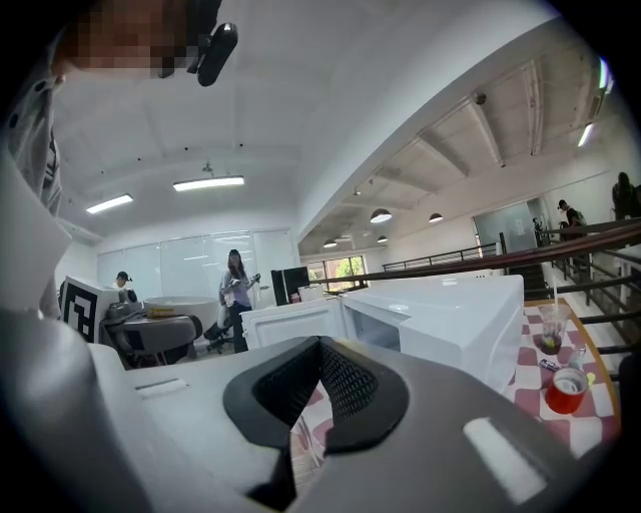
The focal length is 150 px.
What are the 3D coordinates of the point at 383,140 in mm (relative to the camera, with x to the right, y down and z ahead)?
(567, -1081, 1119)

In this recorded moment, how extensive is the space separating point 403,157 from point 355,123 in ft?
9.42

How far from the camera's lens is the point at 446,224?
14.976ft

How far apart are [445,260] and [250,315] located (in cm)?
666.0

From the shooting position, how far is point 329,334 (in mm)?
496

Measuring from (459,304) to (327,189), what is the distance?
2301 mm

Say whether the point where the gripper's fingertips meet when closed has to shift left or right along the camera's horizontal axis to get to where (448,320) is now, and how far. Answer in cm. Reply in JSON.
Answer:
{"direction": "right", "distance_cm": 17.2}

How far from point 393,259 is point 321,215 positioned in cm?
519.5

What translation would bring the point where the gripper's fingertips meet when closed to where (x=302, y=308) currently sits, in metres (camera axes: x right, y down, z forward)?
(-0.054, 0.113, 0.389)

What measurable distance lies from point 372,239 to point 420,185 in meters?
2.89

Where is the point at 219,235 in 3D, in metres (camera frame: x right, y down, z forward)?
(-2.368, -0.543, 3.150)

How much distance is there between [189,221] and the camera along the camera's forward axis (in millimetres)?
2907

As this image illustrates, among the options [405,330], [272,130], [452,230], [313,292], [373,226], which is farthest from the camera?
[373,226]

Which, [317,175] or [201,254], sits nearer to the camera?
[317,175]

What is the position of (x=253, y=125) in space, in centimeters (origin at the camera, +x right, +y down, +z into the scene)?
(-117.1, -233.4, 201.3)

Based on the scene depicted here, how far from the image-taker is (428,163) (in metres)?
3.43

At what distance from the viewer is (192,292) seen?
2.77 metres

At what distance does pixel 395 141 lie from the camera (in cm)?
109.8

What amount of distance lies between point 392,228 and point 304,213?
182.51 inches

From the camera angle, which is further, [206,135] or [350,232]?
[350,232]

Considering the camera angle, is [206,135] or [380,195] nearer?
[206,135]

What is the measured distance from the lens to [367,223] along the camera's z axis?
19.910 feet

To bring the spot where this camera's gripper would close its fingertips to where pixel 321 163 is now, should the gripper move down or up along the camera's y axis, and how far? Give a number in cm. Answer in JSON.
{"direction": "up", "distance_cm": 158.5}

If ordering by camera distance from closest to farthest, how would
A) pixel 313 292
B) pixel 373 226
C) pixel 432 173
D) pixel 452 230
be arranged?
pixel 313 292 < pixel 432 173 < pixel 452 230 < pixel 373 226

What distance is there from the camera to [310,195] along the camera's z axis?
276.5cm

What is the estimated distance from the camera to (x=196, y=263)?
2.89 m

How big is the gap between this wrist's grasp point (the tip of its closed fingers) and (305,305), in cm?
40.8
